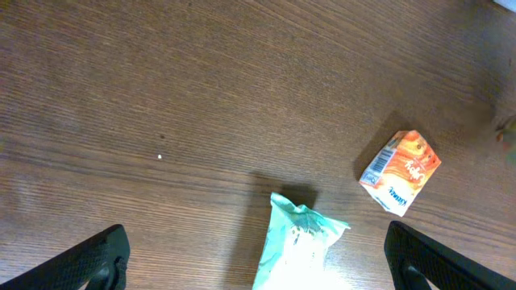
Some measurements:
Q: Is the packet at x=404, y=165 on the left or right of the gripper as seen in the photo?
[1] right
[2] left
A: 1
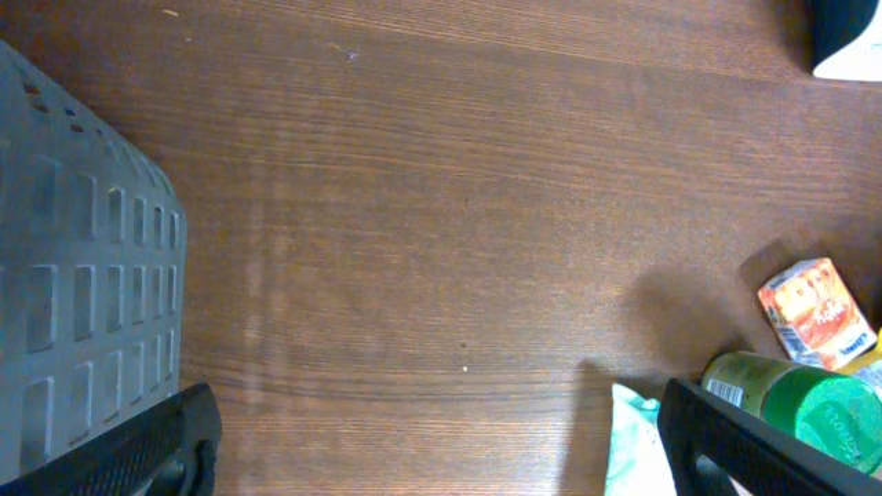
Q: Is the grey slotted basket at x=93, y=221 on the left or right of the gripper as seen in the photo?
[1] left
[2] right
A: 1
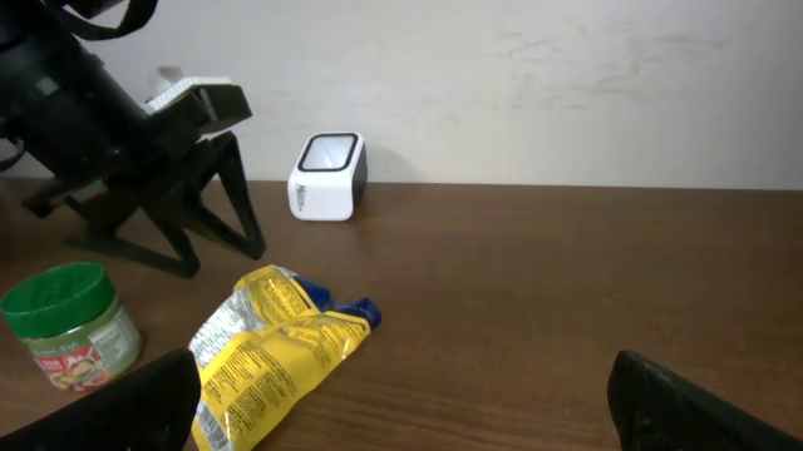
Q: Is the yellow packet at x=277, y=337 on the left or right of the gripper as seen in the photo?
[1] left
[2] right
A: 1
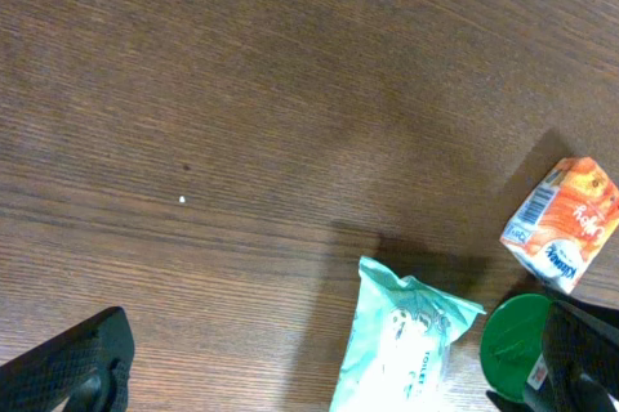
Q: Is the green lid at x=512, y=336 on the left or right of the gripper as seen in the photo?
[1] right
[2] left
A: 1
